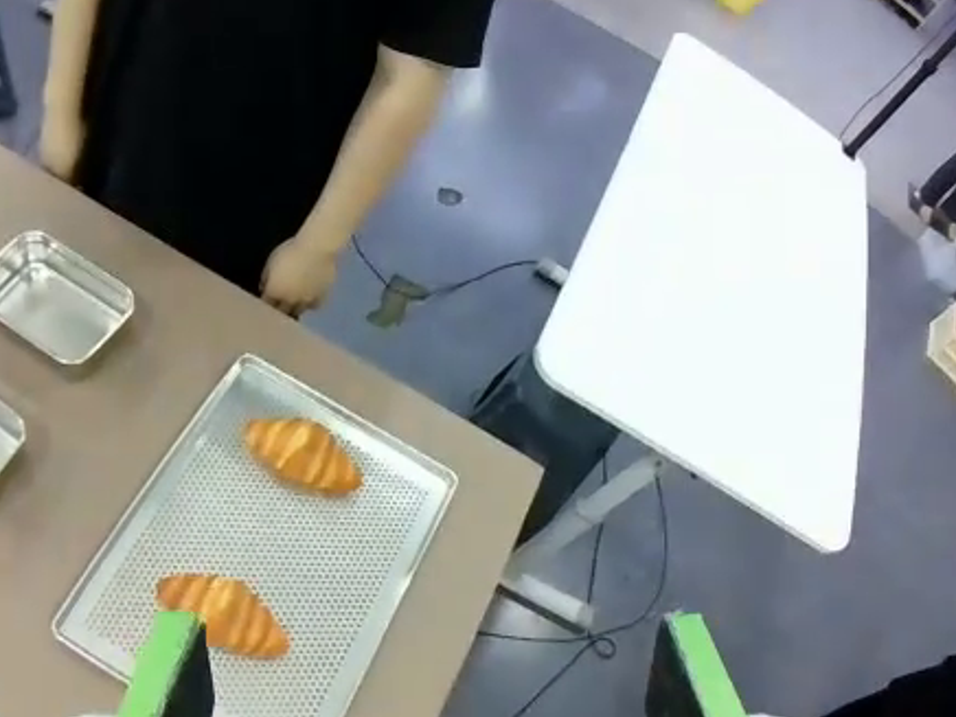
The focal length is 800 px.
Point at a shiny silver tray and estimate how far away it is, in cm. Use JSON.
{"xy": [42, 290], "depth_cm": 90.3}
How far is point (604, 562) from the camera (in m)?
1.996
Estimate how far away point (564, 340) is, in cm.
114.2
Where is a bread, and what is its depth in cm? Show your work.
Location: (242, 626)
Endpoints: (177, 575), (278, 656)
Size in the image = sqrt((278 - 177)**2 + (656 - 575)**2) = 129 px
True size ~ 13.2 cm
Depth = focal length * true size / size in the image = 800 * 13.2 / 129 = 81.9 cm
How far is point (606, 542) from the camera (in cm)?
202.7
